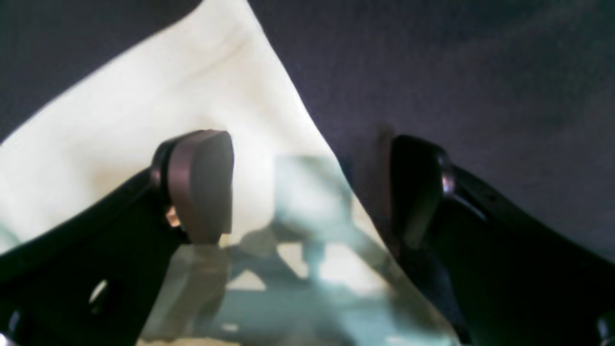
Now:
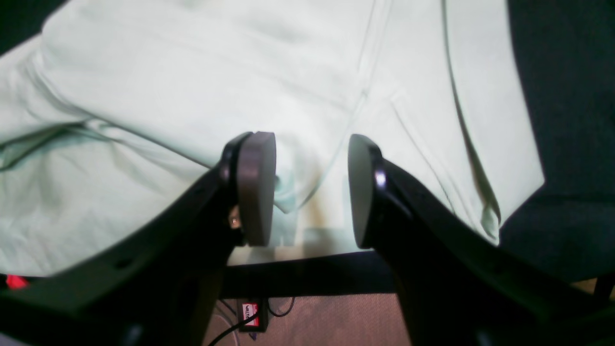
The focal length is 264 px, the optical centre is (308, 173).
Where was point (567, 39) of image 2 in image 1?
out of view
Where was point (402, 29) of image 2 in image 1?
out of view
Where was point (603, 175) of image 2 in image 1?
out of view
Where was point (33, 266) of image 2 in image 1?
out of view
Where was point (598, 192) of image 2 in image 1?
out of view
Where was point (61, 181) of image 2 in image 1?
out of view
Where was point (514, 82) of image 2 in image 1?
out of view
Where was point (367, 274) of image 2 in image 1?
out of view
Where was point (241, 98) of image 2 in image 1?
out of view
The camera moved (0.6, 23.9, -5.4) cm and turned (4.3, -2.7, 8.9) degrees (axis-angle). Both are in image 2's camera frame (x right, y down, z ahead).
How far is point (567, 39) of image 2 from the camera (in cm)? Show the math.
In image 1: out of view, so can't triangulate
Estimated depth ≈ 17.7 cm
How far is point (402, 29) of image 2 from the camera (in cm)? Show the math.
In image 1: out of view, so can't triangulate
Estimated depth ≈ 17.8 cm
